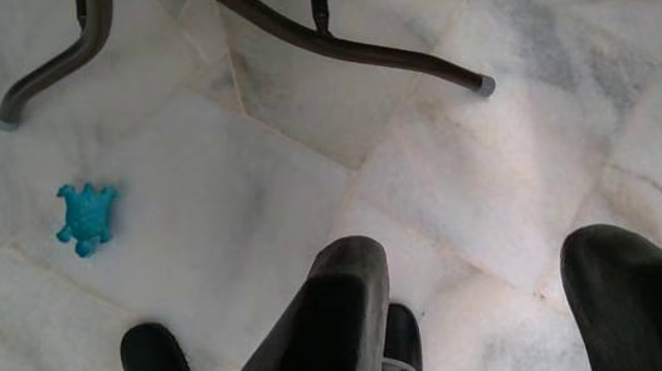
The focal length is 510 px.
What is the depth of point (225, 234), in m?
0.651
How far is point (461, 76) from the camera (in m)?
0.630
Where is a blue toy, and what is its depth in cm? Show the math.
Position in the image: (87, 225)
Endpoints: (85, 257), (87, 184)
Apparent size = sqrt((87 - 85)^2 + (257 - 184)^2) = 73 px
True size ≈ 9.2 cm
Distance from the camera = focal length * true size / apparent size = 510 * 9.2 / 73 = 64.3 cm
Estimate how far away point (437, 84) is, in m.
0.681
